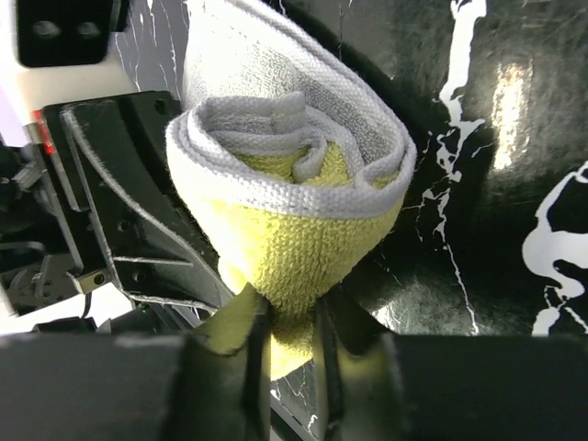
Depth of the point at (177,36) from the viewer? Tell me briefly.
The point at (177,36) appears at a camera distance of 20.6 cm.
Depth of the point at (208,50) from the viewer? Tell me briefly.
The point at (208,50) appears at a camera distance of 17.1 cm.
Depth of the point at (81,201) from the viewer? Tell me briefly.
The point at (81,201) appears at a camera distance of 17.1 cm.
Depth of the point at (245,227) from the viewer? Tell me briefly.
The point at (245,227) appears at a camera distance of 9.3 cm.
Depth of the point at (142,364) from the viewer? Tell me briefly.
The point at (142,364) appears at a camera distance of 3.3 cm.
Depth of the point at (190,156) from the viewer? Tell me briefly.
The point at (190,156) appears at a camera distance of 9.4 cm.
